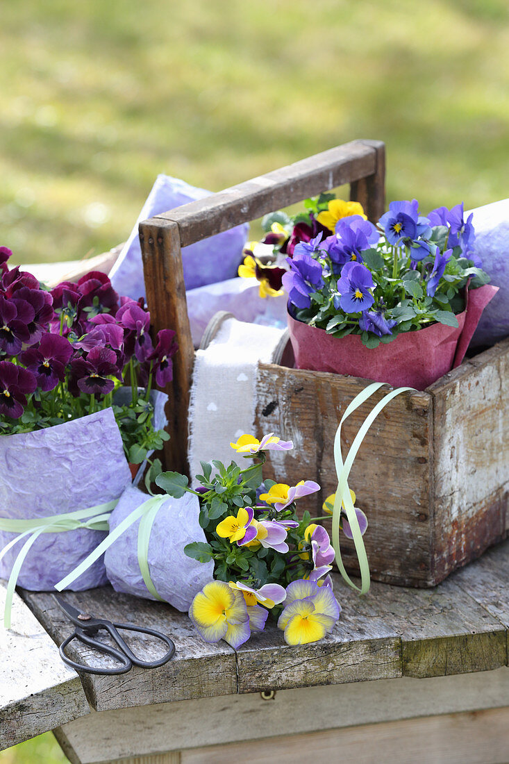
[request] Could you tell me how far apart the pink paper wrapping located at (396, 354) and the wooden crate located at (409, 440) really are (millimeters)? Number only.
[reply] 69
